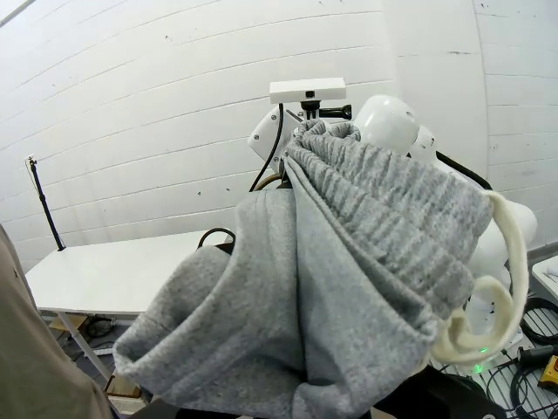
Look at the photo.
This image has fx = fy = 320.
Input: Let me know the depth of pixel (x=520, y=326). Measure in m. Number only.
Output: 0.702
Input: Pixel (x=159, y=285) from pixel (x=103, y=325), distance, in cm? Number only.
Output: 156.4
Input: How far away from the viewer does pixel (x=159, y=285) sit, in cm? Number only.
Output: 106.0
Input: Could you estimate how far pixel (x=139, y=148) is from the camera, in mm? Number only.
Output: 1748
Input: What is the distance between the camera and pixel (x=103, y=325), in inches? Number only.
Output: 83.7
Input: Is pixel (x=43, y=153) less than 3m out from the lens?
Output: yes
